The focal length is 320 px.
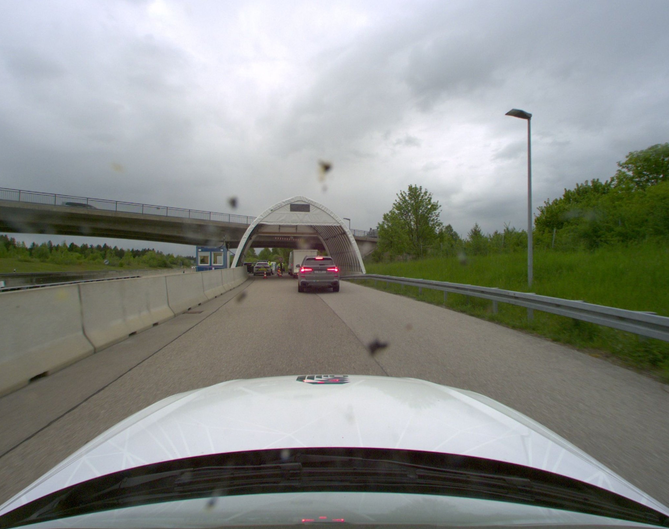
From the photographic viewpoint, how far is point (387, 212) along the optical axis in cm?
3687

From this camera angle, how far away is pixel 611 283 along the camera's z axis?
8496 mm

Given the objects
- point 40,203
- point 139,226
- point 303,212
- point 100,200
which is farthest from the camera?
point 139,226

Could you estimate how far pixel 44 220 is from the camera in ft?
97.7

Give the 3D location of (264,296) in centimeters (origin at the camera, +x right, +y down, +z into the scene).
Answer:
(-301, 134, 1341)

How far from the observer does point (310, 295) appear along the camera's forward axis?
13711mm

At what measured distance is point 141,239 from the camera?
44.1 m

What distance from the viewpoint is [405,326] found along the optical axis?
7.14 m

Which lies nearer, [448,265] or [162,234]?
[448,265]

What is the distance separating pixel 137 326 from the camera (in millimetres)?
6607

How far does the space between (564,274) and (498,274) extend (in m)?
2.22

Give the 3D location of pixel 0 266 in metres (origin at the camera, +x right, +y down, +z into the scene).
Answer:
(-69.42, 0.39, 62.22)

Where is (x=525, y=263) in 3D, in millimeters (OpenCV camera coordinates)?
(6905, -53, 11928)

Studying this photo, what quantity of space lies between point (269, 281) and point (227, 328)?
54.5 ft

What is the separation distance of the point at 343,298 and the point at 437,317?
4.71 meters

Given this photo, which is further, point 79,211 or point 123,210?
point 123,210

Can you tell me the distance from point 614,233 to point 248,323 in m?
16.1

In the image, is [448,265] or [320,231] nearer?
[448,265]

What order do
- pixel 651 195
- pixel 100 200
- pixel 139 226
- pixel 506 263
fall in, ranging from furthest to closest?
pixel 139 226 → pixel 100 200 → pixel 651 195 → pixel 506 263

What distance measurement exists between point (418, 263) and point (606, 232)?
914 centimetres

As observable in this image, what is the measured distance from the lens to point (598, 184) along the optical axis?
22.4m

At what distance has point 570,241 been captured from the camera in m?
16.5

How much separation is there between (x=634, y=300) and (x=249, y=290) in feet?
45.6
